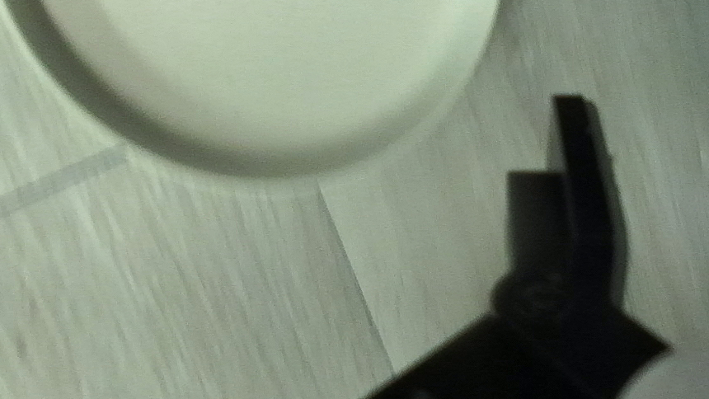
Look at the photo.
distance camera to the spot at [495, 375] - 10.6 cm
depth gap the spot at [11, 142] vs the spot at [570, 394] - 31.8 cm
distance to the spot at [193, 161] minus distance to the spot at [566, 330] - 32.4 cm
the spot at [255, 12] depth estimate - 44.7 cm
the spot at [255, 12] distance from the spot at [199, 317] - 15.3 cm
